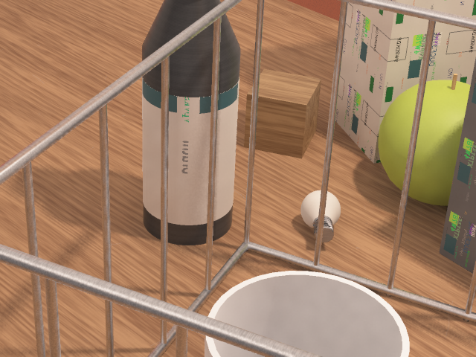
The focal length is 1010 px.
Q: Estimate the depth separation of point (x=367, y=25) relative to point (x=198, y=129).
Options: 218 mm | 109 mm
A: 109 mm
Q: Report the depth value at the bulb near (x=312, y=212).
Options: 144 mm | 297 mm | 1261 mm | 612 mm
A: 612 mm
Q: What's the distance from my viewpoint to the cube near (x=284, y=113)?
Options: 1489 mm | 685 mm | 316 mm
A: 685 mm
